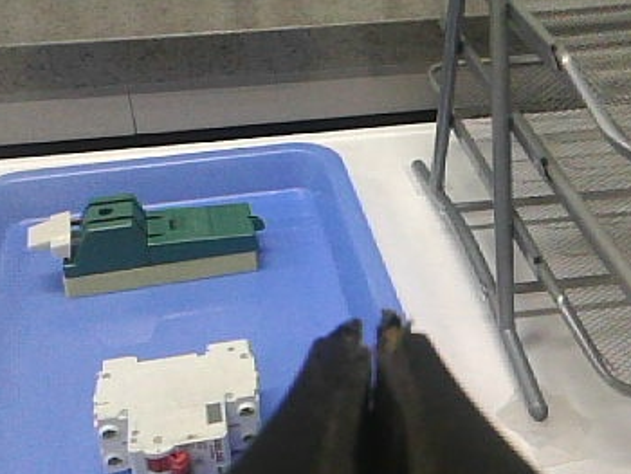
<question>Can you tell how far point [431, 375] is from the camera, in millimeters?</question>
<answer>101 mm</answer>
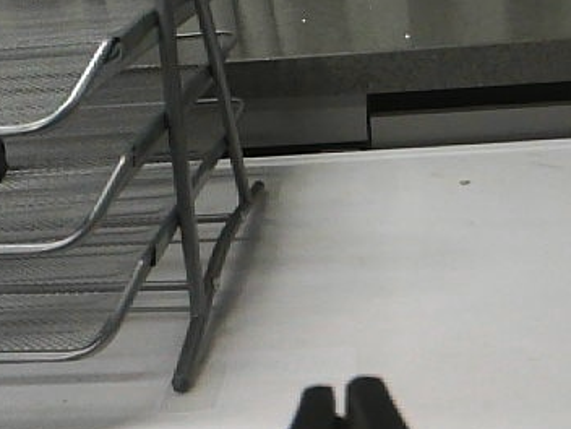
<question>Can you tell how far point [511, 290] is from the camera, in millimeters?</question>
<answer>504 mm</answer>
